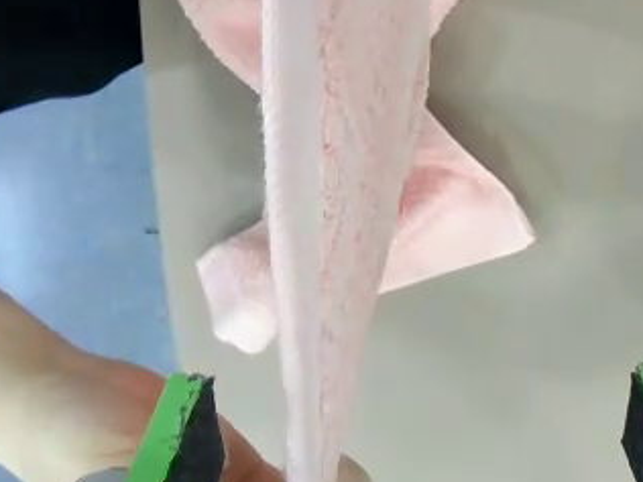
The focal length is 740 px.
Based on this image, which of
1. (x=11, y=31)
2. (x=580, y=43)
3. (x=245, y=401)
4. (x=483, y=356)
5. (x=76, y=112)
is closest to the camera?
(x=580, y=43)

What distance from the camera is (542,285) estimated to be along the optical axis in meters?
0.542

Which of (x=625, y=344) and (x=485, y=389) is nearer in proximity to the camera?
(x=625, y=344)

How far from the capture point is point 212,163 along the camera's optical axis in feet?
2.031

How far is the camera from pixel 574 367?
55.6cm

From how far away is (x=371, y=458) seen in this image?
67.0cm

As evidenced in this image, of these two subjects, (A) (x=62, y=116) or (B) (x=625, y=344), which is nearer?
(B) (x=625, y=344)

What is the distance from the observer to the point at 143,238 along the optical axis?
182.6 cm

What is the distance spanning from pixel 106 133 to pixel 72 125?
117mm

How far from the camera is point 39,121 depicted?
1840 mm

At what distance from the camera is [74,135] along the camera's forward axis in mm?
1805

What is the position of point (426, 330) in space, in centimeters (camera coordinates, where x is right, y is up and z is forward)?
(8.4, -7.4, 59.6)

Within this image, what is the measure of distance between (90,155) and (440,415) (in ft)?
4.639

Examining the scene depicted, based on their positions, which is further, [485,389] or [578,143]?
[485,389]

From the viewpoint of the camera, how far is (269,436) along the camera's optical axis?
0.711 m

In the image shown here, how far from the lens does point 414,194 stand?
1.754 feet

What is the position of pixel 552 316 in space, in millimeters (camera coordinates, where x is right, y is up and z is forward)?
(176, -60, 548)

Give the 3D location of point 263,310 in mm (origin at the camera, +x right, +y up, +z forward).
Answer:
(-48, -56, 601)

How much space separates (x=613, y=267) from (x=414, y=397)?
0.688 ft

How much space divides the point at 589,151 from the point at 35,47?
17.05 inches

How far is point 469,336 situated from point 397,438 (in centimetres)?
13.1

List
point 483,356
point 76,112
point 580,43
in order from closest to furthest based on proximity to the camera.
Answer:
point 580,43, point 483,356, point 76,112

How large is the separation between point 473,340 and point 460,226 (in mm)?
99
